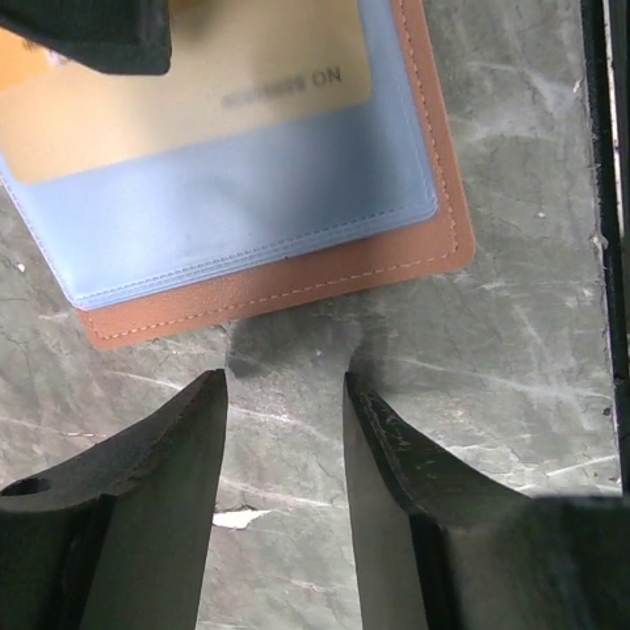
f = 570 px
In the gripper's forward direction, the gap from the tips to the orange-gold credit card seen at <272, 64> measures 27 mm.
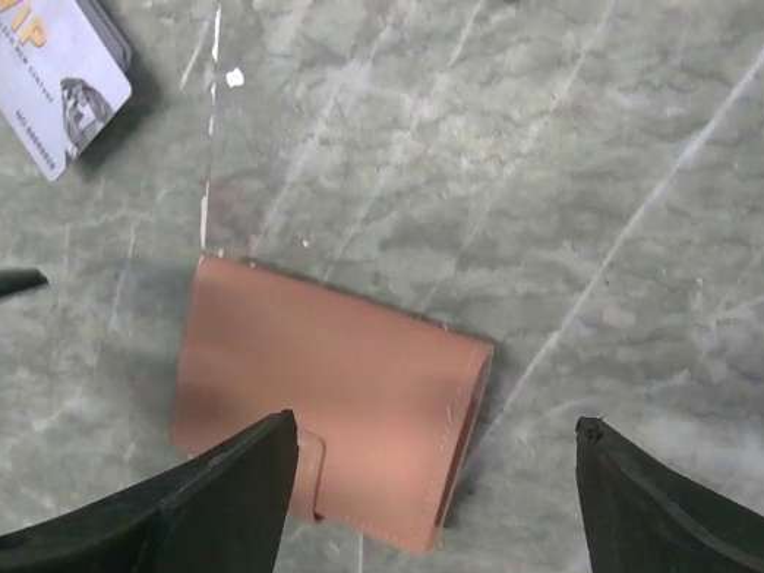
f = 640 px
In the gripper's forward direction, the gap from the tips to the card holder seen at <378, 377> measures 42 mm.
